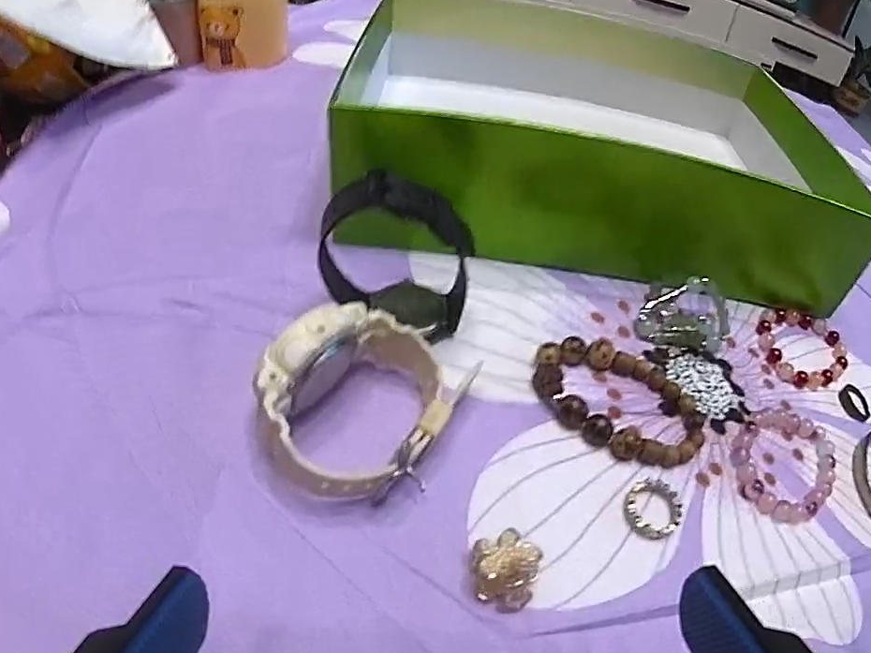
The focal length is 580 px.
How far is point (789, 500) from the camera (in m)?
0.205
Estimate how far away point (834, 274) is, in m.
0.243
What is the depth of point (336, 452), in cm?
19.6
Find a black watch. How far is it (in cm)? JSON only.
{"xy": [433, 311], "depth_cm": 23.0}
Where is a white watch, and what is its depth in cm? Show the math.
Position in the image: (313, 354)
Edges: (260, 361), (434, 441)
Size in pixels = sqrt((434 - 260)^2 + (441 - 361)^2) = 192 px
Real size: about 6.0 cm
Distance = focal length * real size / size in pixels = 580 * 6.0 / 192 = 18.1 cm
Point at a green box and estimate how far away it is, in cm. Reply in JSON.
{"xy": [589, 142], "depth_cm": 20.4}
